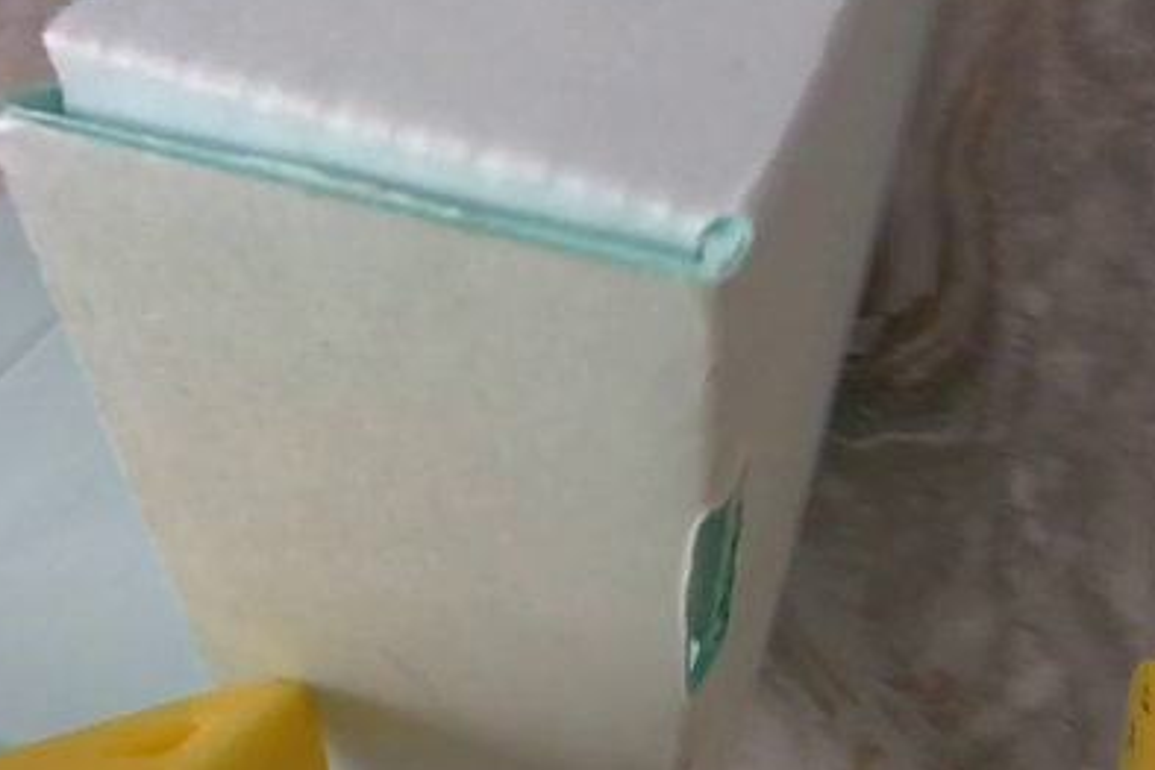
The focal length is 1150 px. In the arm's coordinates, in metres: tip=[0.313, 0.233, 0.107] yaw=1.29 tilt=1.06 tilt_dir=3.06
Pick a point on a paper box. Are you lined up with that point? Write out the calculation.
Paper box: at (448, 183)
Where the gripper would land if it went straight down: (722, 723)
Offset right in the image: about 0.007 m, after correcting for the viewing angle (in raw pixels, the point is left of the landing spot)
Offset up in the image: about 0.012 m
Image right, in the arm's axes = (cos(yaw), sin(yaw)) = (cos(1.29), sin(1.29)) = (0.277, 0.961)
Image up, in the arm's axes = (-sin(yaw), cos(yaw)) = (-0.961, 0.277)
Move = offset right * image right + offset up * image up = 0.007 * (0.277, 0.961) + 0.012 * (-0.961, 0.277) = (-0.010, 0.010) m
New position = tip + move = (0.313, 0.233) + (-0.010, 0.010) = (0.303, 0.243) m
Distance to move = sqrt((-0.010)^2 + 0.010^2) = 0.014 m
Lined up (within 0.02 m)? 0.014 < 0.02, so yes
